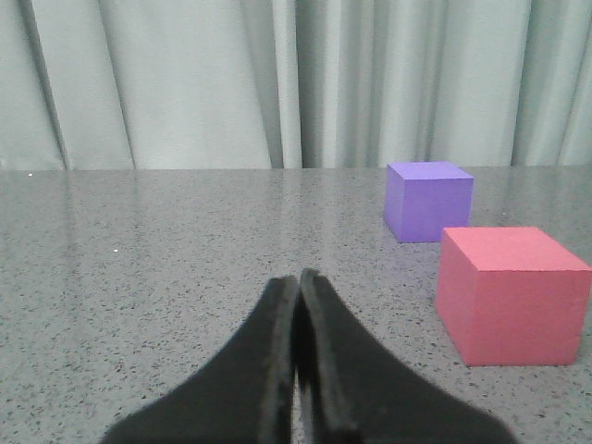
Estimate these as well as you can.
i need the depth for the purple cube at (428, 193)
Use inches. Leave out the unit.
15.5

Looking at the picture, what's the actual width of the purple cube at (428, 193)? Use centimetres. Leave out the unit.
7.9

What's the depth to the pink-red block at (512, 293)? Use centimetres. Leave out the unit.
23.7

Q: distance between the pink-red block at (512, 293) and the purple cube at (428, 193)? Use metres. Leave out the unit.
0.165

